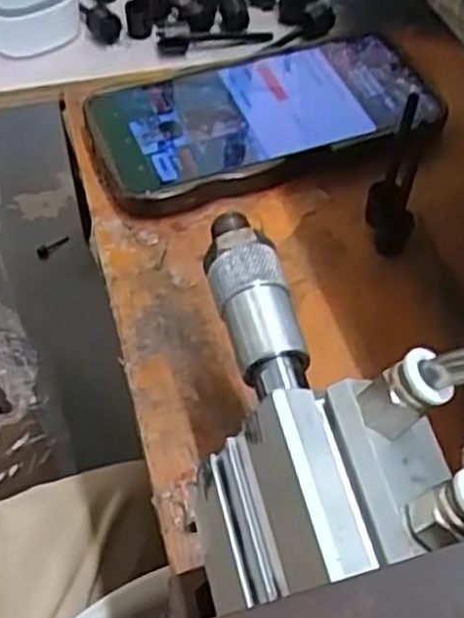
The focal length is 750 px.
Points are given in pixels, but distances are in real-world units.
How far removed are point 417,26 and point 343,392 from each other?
0.29 meters

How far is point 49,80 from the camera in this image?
40.9 centimetres

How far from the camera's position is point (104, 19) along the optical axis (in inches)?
16.82

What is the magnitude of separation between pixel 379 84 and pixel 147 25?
0.13 meters

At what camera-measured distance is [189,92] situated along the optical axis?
385mm

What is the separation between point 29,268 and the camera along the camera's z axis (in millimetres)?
1244

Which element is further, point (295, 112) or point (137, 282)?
point (295, 112)

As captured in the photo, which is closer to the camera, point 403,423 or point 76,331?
point 403,423

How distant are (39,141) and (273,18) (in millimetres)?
840

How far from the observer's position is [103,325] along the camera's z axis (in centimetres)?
129.0

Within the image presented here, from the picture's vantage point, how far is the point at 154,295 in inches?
12.81

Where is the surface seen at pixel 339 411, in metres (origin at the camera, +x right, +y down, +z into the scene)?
(0.027, 0.026, 0.188)

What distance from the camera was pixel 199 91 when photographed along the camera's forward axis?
385 millimetres

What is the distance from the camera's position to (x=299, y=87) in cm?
39.2

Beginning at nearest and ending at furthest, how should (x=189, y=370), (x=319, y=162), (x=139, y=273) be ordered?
1. (x=189, y=370)
2. (x=139, y=273)
3. (x=319, y=162)

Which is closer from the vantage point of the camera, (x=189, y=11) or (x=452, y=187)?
(x=452, y=187)

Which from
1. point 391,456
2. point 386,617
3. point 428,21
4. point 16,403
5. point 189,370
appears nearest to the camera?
point 386,617

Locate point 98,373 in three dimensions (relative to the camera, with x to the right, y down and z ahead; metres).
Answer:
(-0.237, 0.115, 1.315)

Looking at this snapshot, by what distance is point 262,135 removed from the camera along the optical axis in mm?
380

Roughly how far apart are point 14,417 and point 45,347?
738mm

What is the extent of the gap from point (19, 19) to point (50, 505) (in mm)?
271

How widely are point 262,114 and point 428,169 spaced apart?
0.277ft

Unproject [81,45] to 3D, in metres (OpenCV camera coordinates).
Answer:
(-0.083, -0.142, 0.434)
